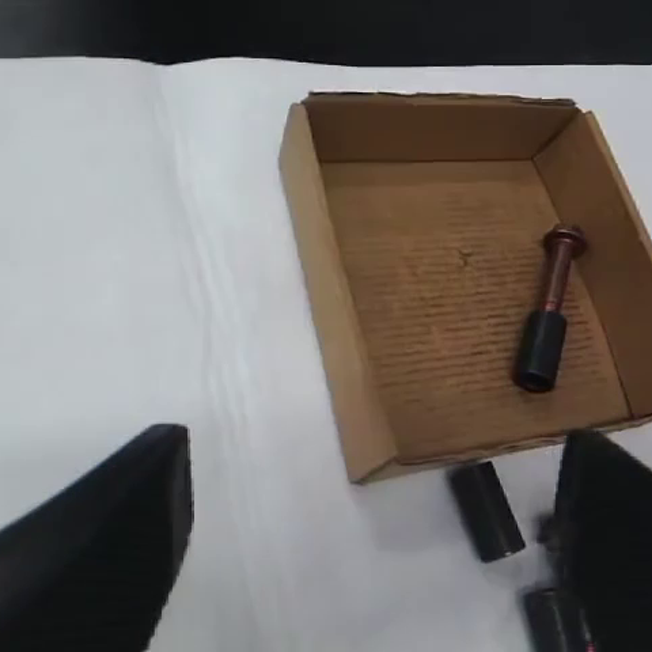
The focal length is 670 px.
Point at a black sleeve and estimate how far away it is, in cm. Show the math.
Position in the image: (544, 319)
Edge pixels: (531, 392), (549, 311)
Span in the image = sqrt((549 - 531)^2 + (392 - 311)^2) = 83 px
Actual span: about 3.7 cm
Depth = focal length * actual span / span in the image = 670 * 3.7 / 83 = 29.9 cm
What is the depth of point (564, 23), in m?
0.431
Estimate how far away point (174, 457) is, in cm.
10.8
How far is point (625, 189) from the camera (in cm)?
31.7
